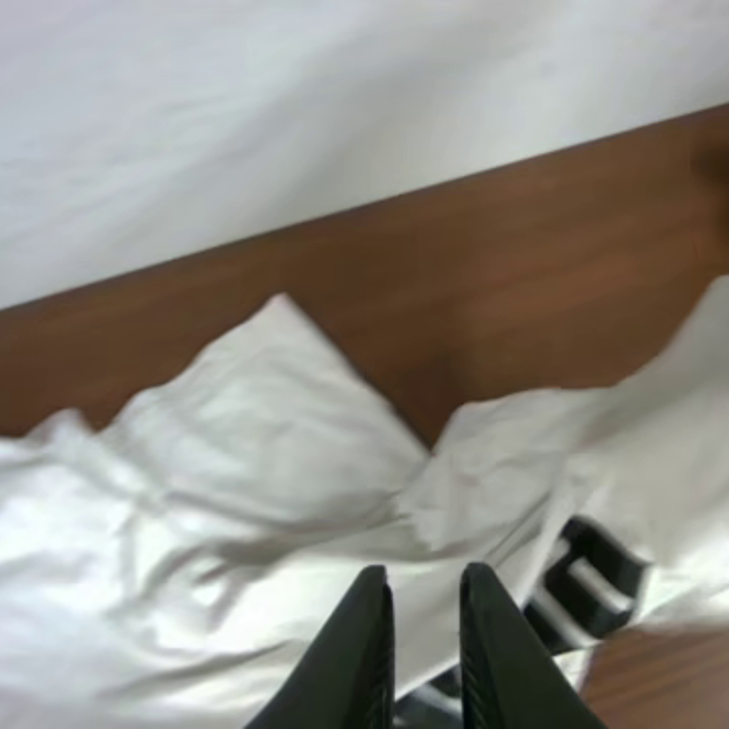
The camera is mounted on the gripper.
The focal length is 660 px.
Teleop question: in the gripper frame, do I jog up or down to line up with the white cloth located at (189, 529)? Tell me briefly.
You'd move down.
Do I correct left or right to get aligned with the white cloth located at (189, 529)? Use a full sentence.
To center on the white cloth located at (189, 529), the arm must translate left.
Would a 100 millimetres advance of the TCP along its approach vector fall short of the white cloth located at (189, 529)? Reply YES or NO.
YES
